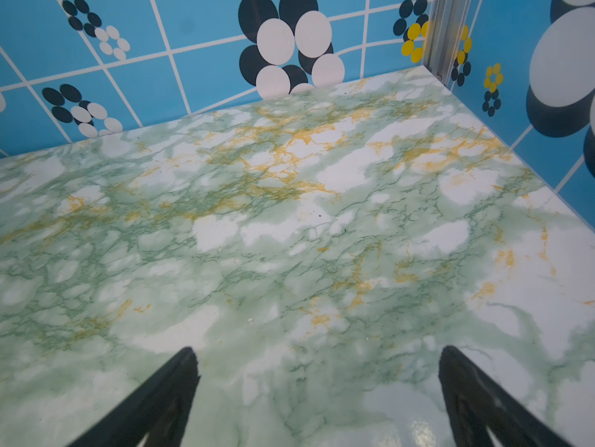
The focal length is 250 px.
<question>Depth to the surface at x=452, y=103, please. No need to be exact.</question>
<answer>0.30m</answer>
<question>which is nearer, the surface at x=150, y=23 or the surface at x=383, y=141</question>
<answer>The surface at x=383, y=141</answer>
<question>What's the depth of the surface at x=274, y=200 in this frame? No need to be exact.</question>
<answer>0.26m</answer>
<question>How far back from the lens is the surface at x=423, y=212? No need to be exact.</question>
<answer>0.22m</answer>
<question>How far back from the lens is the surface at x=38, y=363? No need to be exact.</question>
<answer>0.20m</answer>
